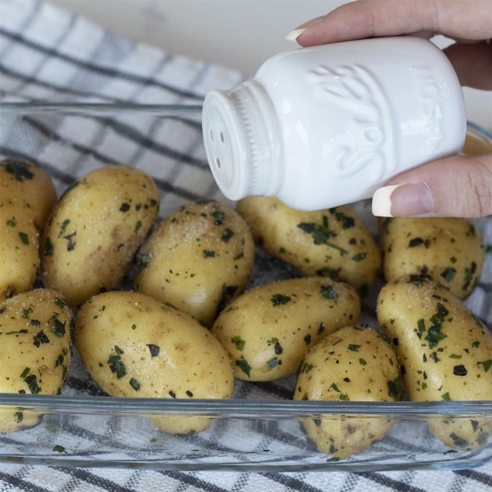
> How far is the raw baby potato at (152,354) away from the white ceramic salt shaker at (334,120)? Report lengths in cm.
9.9
> I'm about to grab the white ceramic salt shaker. How wide is it? Report lengths in cm.
5.0
> What's the camera's distance to the white ceramic salt shaker? Report lengths in cm.
30.3
> Depth estimate for the shaker perforated lid, please. Report lengths in cm.
30.4
> Which would need a longer box to fit in, the shaker perforated lid or the raw baby potato at (152,354)?
raw baby potato
